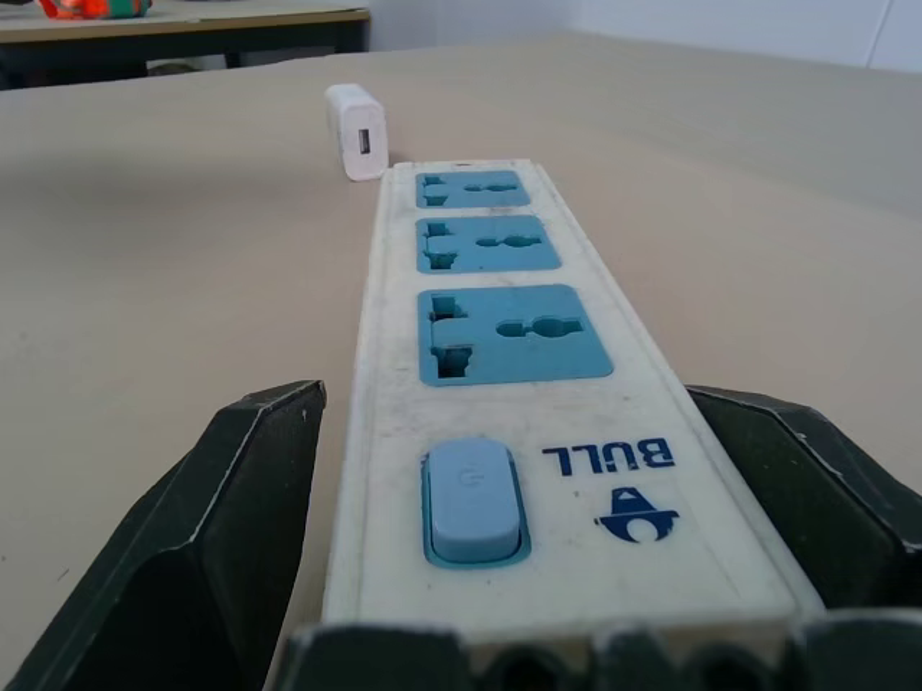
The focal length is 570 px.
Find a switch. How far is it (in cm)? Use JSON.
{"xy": [476, 514], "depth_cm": 6.9}
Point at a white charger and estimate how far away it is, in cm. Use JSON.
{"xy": [353, 111], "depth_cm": 28.2}
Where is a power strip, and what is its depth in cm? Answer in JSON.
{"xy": [539, 488], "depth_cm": 7.6}
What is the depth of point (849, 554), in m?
0.065
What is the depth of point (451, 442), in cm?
7.8
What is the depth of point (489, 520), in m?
0.068
